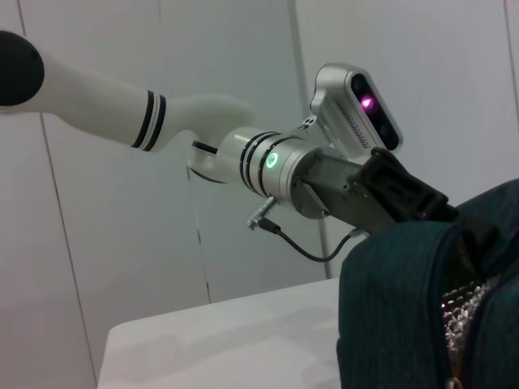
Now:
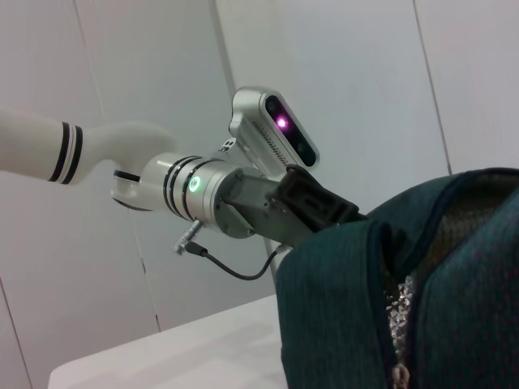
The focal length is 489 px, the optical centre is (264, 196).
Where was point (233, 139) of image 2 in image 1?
[314, 117]
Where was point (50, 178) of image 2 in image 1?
[133, 144]
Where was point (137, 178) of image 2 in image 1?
[214, 150]
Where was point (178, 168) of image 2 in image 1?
[256, 143]
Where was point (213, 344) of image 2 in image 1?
[270, 320]
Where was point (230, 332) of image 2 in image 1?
[287, 311]
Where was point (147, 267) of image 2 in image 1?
[203, 237]
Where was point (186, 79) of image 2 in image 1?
[257, 53]
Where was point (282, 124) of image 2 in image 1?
[366, 104]
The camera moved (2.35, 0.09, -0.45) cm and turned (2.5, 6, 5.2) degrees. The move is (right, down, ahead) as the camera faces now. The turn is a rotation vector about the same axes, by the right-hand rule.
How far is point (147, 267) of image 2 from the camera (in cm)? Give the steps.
In image 1: (203, 237)
Lens distortion: small
Corrected for the turn = (203, 237) rotated by (-2.5, -6, -5.2) degrees = (155, 267)
Shift in x = 155 - 147 = 8 px, too small to triangulate
Depth ~ 148.4 cm
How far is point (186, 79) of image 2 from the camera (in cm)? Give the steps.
In image 1: (257, 53)
Lens distortion: small
Corrected for the turn = (257, 53) rotated by (-2.5, -6, -5.2) degrees = (194, 78)
Shift in x = 194 - 186 = 8 px, too small to triangulate
Depth ~ 148.4 cm
